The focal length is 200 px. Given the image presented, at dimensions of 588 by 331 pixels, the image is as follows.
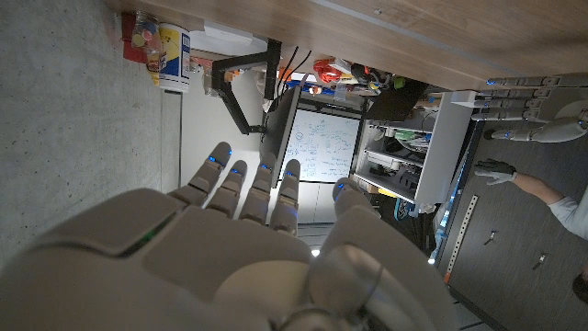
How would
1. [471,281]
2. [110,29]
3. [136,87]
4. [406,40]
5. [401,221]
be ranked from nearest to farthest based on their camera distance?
[406,40] → [110,29] → [136,87] → [471,281] → [401,221]

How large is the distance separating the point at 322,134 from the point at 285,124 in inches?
67.31

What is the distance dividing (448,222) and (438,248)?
0.31 m

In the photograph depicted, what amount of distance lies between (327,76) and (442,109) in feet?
4.77

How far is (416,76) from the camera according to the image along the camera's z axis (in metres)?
0.77

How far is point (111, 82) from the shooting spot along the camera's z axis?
0.74 metres

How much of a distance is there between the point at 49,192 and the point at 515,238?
2730mm

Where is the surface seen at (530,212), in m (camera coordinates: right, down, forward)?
(1.887, 0.308, 1.599)

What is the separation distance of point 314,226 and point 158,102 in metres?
2.34

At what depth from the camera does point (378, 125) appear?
8.392 ft

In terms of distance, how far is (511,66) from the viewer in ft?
1.79

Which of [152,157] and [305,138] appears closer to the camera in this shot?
[152,157]

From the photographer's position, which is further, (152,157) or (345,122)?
(345,122)

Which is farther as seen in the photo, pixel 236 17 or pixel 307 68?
pixel 307 68

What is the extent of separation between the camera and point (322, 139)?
2.42 meters

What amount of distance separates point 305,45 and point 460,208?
2.33 m

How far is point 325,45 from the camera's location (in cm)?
60.3

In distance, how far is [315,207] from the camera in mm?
2971

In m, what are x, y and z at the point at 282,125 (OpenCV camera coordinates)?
(-0.029, -0.161, 0.788)

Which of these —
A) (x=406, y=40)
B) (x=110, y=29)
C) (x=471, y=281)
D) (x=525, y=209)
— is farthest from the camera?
(x=471, y=281)

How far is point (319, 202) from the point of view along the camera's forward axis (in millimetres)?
2974

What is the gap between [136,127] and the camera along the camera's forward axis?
0.99 meters

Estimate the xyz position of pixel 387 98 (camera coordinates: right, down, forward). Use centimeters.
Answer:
(49.5, -33.6, 103.7)
